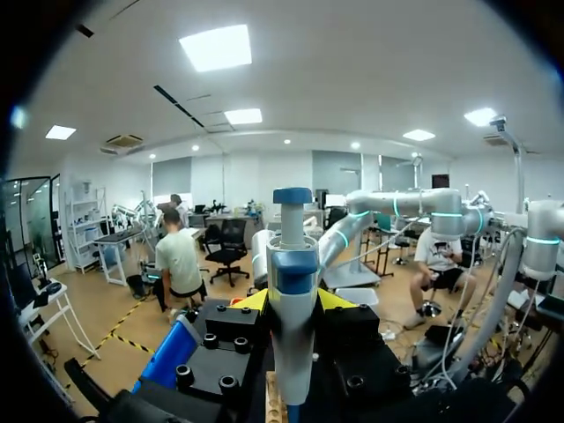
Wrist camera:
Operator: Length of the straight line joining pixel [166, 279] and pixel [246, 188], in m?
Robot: 4.001 m
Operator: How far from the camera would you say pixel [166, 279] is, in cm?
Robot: 144.6 cm
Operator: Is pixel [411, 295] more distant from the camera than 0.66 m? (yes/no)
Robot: yes
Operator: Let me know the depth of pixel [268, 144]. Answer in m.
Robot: 4.546 m
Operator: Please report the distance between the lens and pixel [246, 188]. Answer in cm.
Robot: 516.0 cm
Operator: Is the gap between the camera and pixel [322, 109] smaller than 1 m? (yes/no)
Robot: no
